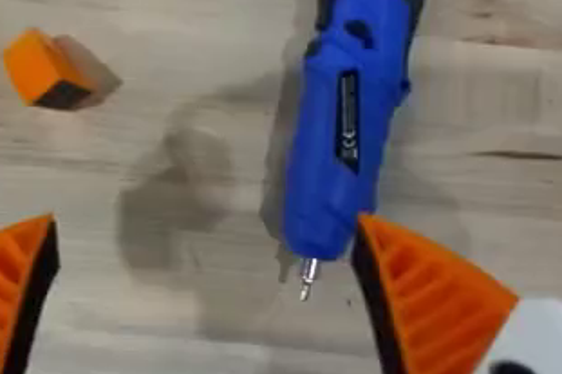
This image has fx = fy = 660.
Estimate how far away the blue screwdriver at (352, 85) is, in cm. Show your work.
True span: about 5.4 cm
Opposite edges: (300, 76), (405, 94)
Apparent span = sqrt((405 - 300)^2 + (94 - 76)^2) = 107 px
Distance from the camera = focal length * true span / apparent span = 660 * 5.4 / 107 = 33.3 cm
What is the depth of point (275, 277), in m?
0.380
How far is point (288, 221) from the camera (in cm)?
34.5
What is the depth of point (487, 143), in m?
0.370
